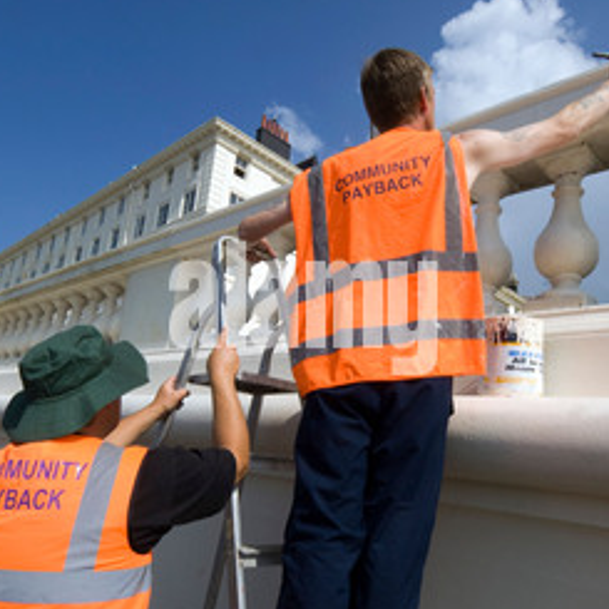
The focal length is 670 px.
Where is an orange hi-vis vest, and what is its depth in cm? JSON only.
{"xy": [386, 264], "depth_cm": 160.3}
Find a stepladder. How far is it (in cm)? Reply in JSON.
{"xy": [232, 520], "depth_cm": 181.9}
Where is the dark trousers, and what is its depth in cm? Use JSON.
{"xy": [359, 533], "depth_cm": 145.6}
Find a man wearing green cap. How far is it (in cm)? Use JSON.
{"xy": [70, 520], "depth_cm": 159.1}
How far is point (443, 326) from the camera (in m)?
1.520
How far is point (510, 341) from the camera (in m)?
1.758
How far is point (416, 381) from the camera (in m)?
1.491
